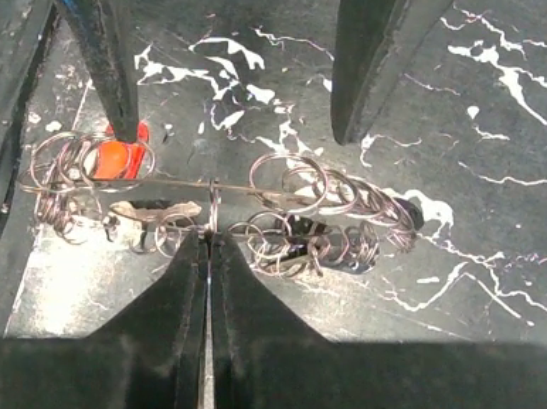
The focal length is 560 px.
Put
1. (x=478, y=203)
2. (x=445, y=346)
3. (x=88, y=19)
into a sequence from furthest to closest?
1. (x=478, y=203)
2. (x=88, y=19)
3. (x=445, y=346)

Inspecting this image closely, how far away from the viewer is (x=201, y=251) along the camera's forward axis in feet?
0.42

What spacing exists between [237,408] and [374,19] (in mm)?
92

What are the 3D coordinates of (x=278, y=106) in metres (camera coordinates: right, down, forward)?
(0.002, -0.051, 0.289)

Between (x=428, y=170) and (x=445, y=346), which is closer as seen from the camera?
(x=445, y=346)

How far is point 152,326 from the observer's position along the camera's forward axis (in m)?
0.08

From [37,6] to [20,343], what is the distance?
11.61 inches

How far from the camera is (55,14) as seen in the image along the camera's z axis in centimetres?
28.4

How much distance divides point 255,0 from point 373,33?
7.39 inches

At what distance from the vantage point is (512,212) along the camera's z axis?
30.2 cm

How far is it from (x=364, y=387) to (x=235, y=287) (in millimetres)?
70

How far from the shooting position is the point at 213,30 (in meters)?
0.28

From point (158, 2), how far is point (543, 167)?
22.0 centimetres

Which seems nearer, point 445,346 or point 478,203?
point 445,346

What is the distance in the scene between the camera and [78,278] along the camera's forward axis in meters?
0.28

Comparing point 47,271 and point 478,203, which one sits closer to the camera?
point 47,271

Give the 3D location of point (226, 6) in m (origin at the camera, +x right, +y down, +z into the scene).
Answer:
(-0.025, -0.104, 0.286)

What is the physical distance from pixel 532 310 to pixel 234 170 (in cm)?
17.0

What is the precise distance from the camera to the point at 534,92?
0.30 m

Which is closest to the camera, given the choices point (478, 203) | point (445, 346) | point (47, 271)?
point (445, 346)

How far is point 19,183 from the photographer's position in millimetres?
283

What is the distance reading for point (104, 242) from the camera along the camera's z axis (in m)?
0.28

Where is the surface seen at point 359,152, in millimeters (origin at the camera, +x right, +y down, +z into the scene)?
(44, -28, 294)
